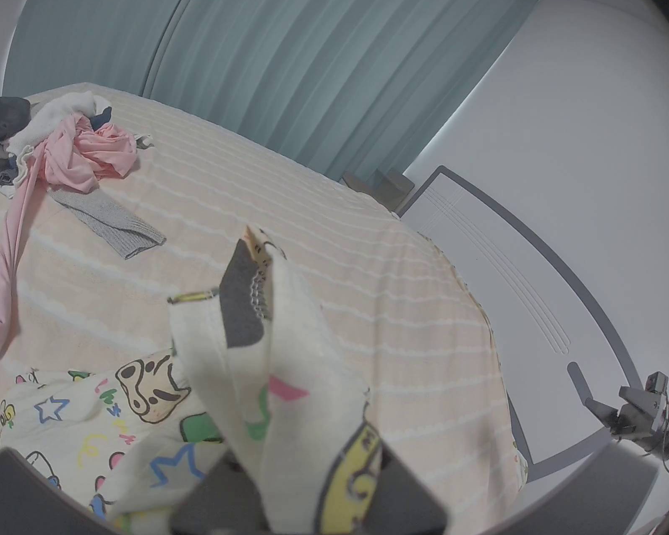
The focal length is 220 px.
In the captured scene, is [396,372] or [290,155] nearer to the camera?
[396,372]

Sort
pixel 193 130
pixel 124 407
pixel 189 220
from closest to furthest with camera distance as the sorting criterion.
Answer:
1. pixel 124 407
2. pixel 189 220
3. pixel 193 130

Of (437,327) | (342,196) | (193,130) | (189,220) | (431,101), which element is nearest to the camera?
(189,220)

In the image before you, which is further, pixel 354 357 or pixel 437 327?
pixel 437 327

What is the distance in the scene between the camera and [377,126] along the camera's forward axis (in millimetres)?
1310

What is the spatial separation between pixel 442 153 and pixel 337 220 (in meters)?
1.033

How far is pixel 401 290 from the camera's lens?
0.574 meters

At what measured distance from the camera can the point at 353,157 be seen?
4.759ft

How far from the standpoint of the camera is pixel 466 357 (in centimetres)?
46.6

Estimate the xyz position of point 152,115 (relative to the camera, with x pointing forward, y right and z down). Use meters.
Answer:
(0.538, -0.657, -0.587)

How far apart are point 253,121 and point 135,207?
110.3 cm

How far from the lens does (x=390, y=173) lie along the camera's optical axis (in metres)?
1.546

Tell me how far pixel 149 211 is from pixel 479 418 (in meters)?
0.768

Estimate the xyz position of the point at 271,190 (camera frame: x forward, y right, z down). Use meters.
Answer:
(0.612, -0.185, -0.232)

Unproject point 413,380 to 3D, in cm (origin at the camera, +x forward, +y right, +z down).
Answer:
(37.6, 15.6, 21.4)

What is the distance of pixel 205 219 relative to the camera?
353 mm

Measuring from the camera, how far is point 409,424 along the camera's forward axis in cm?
29.9

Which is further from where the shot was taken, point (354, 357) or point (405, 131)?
point (405, 131)

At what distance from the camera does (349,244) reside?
645 mm

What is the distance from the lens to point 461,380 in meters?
0.411

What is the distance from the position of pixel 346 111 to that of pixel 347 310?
1.254m

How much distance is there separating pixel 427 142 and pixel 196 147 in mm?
1470

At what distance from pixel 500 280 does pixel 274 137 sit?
137.0cm
